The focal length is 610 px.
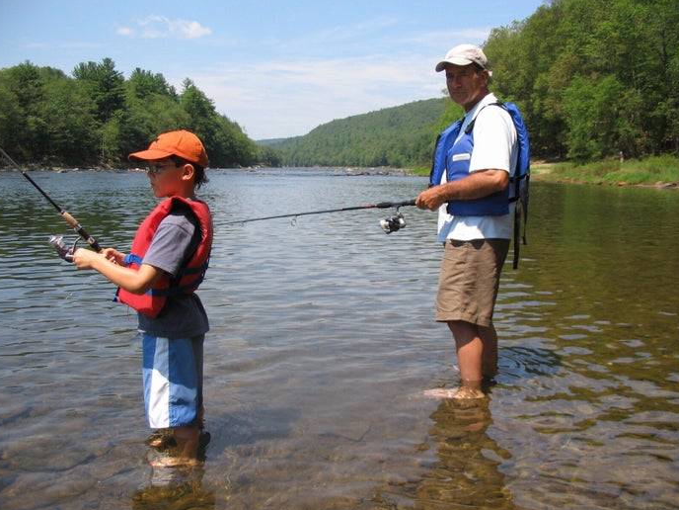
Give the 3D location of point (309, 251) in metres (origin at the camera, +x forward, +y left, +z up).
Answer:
(13.08, 0.64, 0.07)

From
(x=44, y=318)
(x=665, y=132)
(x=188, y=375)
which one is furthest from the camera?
(x=665, y=132)

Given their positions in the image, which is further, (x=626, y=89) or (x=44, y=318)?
(x=626, y=89)

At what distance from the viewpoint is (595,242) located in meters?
14.0

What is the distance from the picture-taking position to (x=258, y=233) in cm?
1628

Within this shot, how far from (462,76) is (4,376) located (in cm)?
448

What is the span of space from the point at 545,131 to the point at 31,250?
6698cm

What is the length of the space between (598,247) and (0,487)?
12327 mm

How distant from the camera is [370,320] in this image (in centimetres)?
725

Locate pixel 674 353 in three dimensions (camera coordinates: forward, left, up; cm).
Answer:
(591, -324, -95)

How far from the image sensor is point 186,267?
348cm

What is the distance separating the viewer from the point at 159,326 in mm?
3503

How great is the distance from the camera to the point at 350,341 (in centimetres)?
639

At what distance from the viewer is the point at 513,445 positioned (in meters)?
4.00

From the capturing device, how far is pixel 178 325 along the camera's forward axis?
11.5 feet

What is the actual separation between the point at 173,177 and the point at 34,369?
2.93 meters

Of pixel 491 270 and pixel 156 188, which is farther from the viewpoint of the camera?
pixel 491 270

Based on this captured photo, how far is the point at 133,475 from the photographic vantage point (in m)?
3.62

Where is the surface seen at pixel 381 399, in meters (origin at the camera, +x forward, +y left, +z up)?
(4.81, -0.33, -1.13)

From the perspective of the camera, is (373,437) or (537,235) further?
(537,235)

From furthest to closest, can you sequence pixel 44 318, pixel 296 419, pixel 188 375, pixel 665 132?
pixel 665 132
pixel 44 318
pixel 296 419
pixel 188 375

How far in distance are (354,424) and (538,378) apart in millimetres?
1850

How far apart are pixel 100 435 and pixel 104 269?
1.50 m
